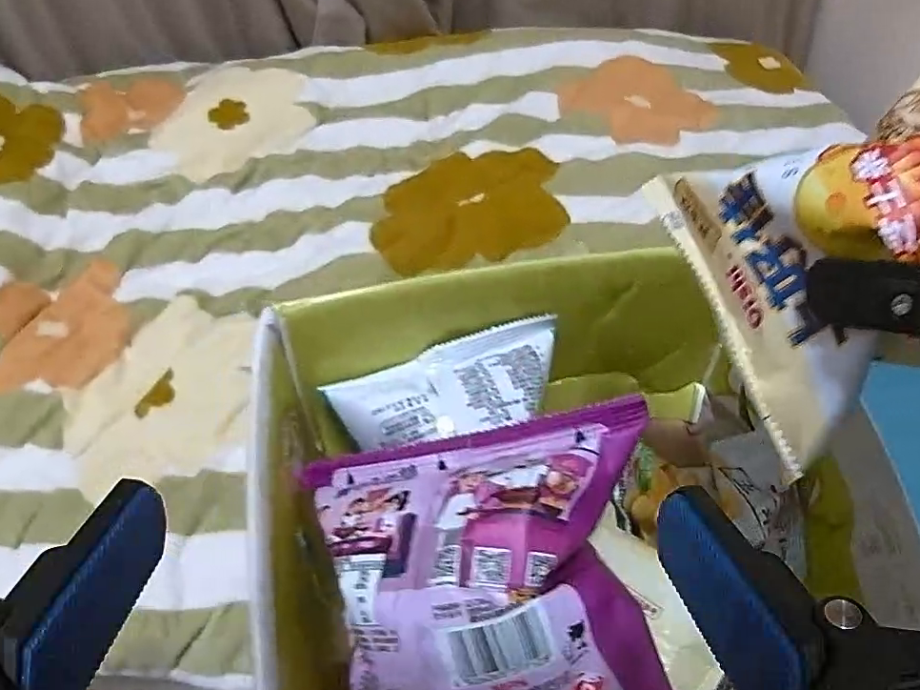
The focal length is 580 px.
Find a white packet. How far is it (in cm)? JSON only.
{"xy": [462, 387], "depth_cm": 26.9}
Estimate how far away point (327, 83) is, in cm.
102.1
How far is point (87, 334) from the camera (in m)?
0.676
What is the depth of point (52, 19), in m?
1.000
